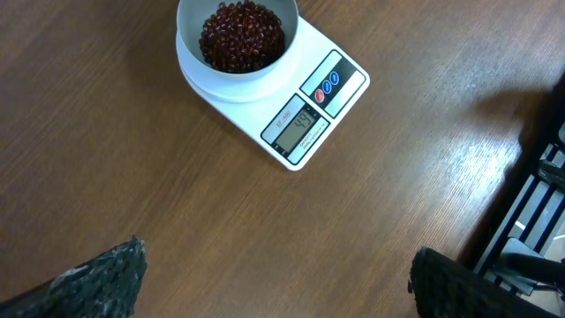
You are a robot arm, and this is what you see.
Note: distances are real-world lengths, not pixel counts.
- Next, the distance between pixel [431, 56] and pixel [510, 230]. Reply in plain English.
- As the crow flies, pixel [431, 56] to pixel [510, 230] is 23.5 cm.
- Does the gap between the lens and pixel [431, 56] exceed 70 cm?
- No.
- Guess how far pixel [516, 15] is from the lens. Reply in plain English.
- The range from the camera to pixel [516, 15] is 38.9 cm.
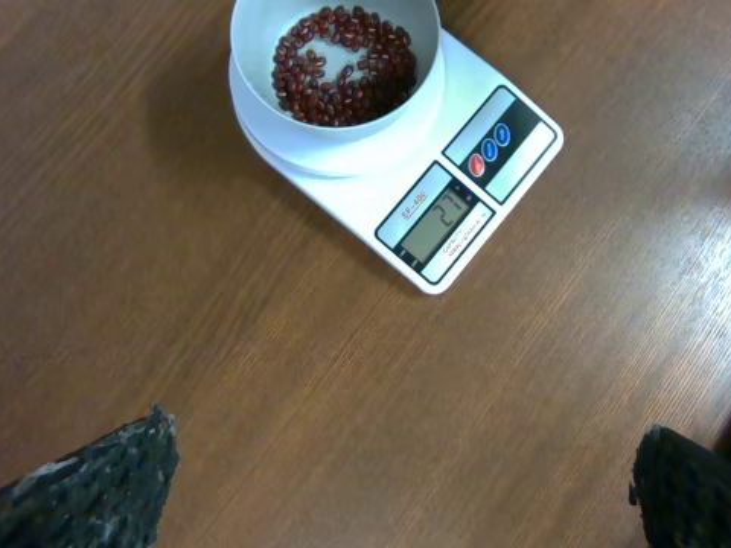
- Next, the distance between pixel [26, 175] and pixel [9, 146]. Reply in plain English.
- As the crow flies, pixel [26, 175] to pixel [9, 146] is 2.6 cm.
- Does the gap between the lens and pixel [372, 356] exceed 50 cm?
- No.
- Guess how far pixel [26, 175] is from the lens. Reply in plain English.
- The range from the camera to pixel [26, 175] is 37.8 cm.
